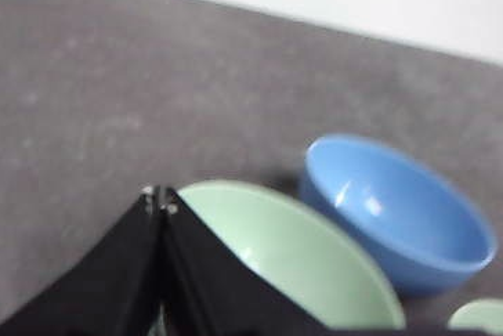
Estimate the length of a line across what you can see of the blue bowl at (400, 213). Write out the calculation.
Real size ~ 13.6 cm
Edge pixels: (320, 139), (468, 278)
Apparent size = sqrt((468 - 320)**2 + (278 - 139)**2) = 203 px
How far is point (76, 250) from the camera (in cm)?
36.7
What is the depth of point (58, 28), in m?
0.639
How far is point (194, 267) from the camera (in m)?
0.095
